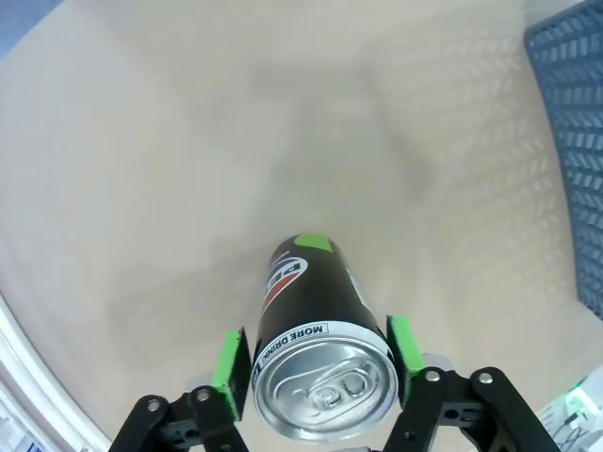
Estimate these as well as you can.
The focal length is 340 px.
distance from pixel 482,157 to pixel 138,67?
(A) 38 cm
(B) 26 cm
B
Depth check: is pixel 513,372 in front of pixel 50,71 from the camera's point of view?
(A) No
(B) Yes
A
Give me the difference in range between pixel 586,330 and pixel 257,37, the first being farther.
(A) 8 cm
(B) 5 cm
A
From the camera, how far is pixel 73,175?
(A) 15 cm
(B) 22 cm
B
How far into the scene is pixel 138,67, counting from the camera?
(A) 20 cm
(B) 13 cm
(C) 31 cm
A
From this vantage point, how far off is pixel 482,157?
(A) 5 cm
(B) 23 cm
(C) 2 cm
(D) 10 cm
B
